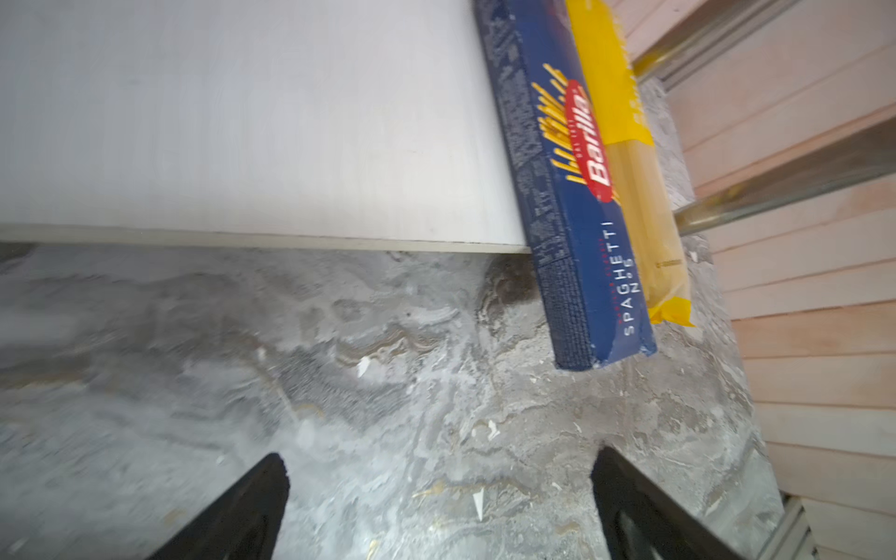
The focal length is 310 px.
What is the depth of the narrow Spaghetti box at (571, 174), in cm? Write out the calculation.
Actual size ≈ 6.1 cm
Edges: (515, 188), (606, 166)
Size in the image = sqrt((606 - 515)^2 + (188 - 166)^2) = 94 px
Depth = focal length * actual size / size in the image = 310 * 6.1 / 94 = 20.1 cm
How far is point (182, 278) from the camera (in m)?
0.176
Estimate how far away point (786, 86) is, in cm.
49.4
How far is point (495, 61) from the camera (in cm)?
22.5
